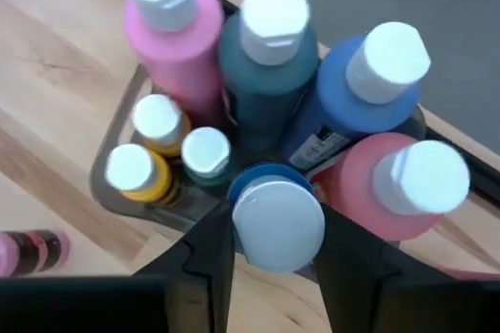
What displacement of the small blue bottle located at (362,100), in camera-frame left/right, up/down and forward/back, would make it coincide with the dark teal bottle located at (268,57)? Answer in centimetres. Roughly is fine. 4 cm left, 2 cm up, 0 cm back
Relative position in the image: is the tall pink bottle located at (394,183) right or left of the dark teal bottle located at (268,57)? Right
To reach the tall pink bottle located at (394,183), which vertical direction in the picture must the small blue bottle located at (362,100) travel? Down
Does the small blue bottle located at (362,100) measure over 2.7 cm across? Yes
